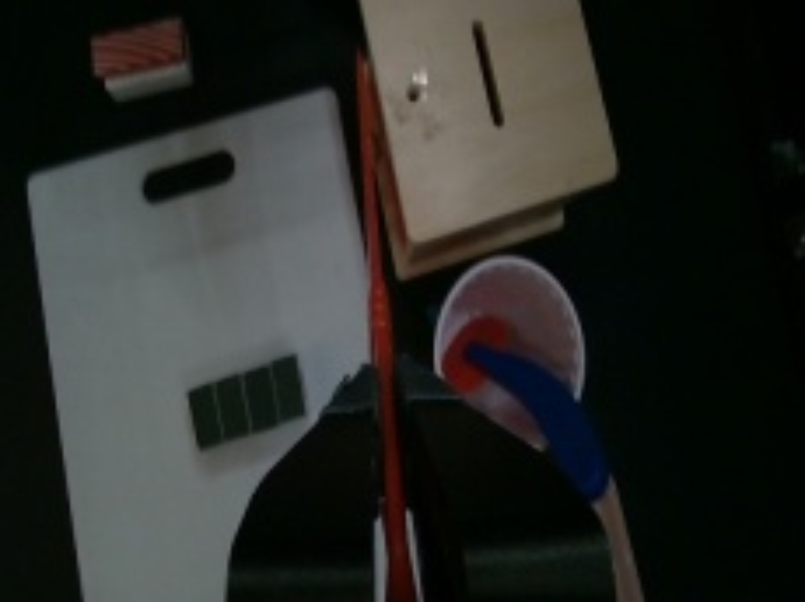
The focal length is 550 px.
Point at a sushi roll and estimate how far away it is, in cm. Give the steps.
Pixel: (250, 407)
Edge pixels: (189, 423), (298, 385)
Size in pixels = √((298 − 189)² + (423 − 385)²) = 115 px
Real size ≈ 9.4 cm
Distance from the camera = focal length × real size / size in pixels = 550 × 9.4 / 115 = 45.0 cm
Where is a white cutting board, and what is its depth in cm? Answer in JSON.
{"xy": [120, 579], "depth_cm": 45.2}
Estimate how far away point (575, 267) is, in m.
0.482
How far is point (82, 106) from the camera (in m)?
0.481
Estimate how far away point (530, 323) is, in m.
0.412
